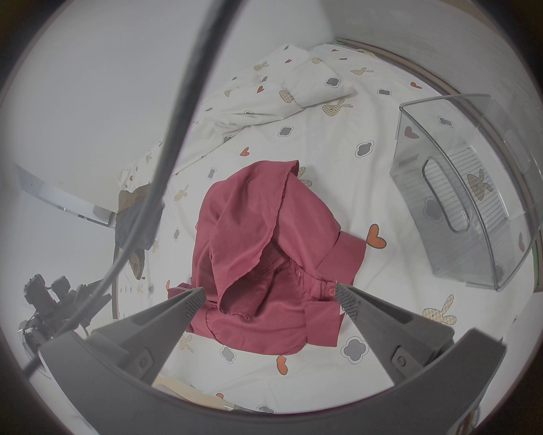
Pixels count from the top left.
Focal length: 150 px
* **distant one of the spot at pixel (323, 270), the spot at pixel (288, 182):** spot at pixel (288, 182)
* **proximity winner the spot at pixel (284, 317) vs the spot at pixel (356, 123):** spot at pixel (284, 317)
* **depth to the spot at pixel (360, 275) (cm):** 20.8
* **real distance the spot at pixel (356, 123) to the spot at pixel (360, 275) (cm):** 34.5
